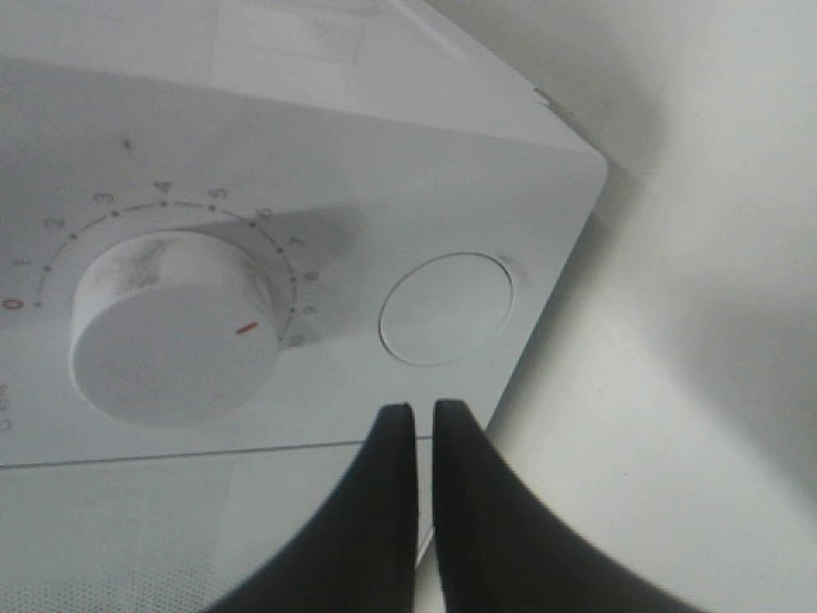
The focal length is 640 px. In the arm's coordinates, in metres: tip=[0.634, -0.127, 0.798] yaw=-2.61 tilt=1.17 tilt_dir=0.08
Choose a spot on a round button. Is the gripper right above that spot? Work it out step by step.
Round button: at (447, 307)
Spot straight below the gripper: (687, 422)
Gap right in the picture ≈ -0.030 m
Gap up in the picture ≈ 0.027 m
Picture right, in the arm's axes = (cos(yaw), sin(yaw)) = (cos(-2.61), sin(-2.61)) = (-0.862, -0.507)
Picture up, in the arm's axes = (-sin(yaw), cos(yaw)) = (0.507, -0.862)
Move = gap right × picture right + gap up × picture up = -0.030 × (-0.862, -0.507) + 0.027 × (0.507, -0.862) = (0.040, -0.008) m
New position = tip + move = (0.634, -0.127) + (0.040, -0.008) = (0.674, -0.135) m
Length of the move = √(0.040² + (-0.008)²) = 0.041 m
Lined up (within 0.02 m)? 0.041 ≥ 0.02, so no
